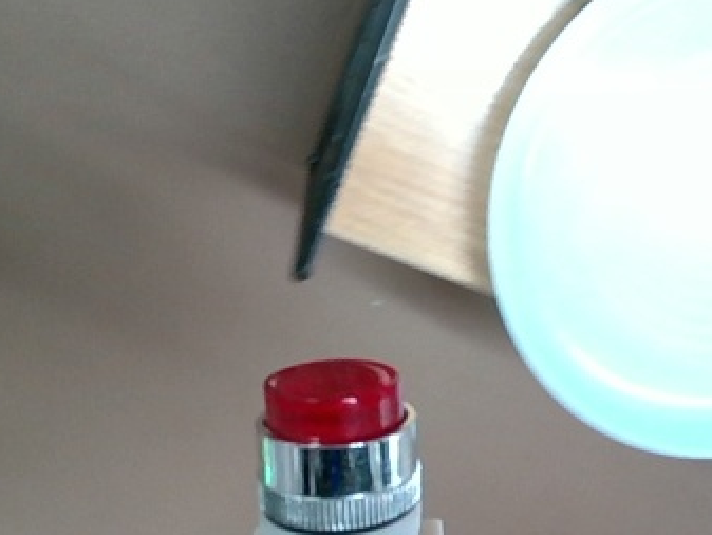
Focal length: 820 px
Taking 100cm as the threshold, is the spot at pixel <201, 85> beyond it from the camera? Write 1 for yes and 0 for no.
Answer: 0
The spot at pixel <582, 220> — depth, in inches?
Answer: 11.7in
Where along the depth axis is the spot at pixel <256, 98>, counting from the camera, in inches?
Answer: 17.6in
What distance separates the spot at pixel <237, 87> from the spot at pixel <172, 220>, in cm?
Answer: 8.0cm
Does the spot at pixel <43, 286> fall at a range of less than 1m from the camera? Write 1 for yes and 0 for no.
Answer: 1
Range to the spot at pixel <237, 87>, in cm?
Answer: 44.4cm
